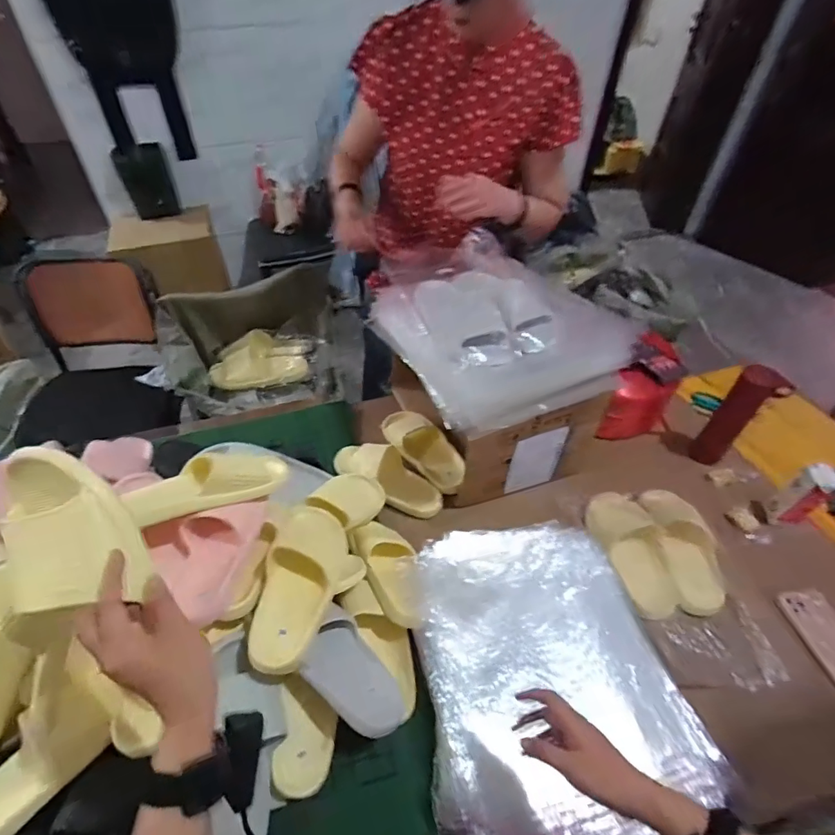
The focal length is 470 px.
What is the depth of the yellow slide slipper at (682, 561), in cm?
85.3
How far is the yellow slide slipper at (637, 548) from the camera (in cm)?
85.1
